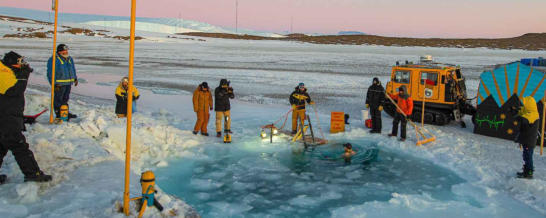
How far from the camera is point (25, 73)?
173 inches

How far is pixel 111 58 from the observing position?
30.8 metres

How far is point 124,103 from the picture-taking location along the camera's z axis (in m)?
8.95

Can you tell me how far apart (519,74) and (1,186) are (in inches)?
408

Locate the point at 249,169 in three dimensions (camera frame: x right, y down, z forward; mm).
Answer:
(-424, 1122, 6981)

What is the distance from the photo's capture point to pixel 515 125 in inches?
361

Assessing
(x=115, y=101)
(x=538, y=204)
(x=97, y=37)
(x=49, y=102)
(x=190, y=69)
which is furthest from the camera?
(x=97, y=37)

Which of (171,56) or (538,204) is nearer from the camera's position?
(538,204)

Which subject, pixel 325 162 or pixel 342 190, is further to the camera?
pixel 325 162

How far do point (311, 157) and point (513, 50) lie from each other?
71.6 meters

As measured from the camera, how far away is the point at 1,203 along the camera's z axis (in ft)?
13.8

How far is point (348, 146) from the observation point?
778cm

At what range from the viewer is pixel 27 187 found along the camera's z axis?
4462mm

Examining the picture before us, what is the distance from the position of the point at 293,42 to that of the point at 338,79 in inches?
2319

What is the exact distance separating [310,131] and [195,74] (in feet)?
47.5

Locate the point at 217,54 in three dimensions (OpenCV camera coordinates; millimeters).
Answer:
(-5812, -5695, 39445)

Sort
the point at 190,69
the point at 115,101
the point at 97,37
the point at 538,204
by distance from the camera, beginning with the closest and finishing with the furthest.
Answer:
the point at 538,204, the point at 115,101, the point at 190,69, the point at 97,37

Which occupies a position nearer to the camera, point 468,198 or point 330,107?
point 468,198

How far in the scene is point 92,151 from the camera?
651 cm

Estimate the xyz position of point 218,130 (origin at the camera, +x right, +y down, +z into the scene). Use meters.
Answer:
(-1.27, 0.51, 8.93)

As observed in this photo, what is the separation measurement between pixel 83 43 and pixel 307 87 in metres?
44.1

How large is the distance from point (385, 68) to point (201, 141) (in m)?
21.3

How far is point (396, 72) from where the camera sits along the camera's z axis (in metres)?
11.7
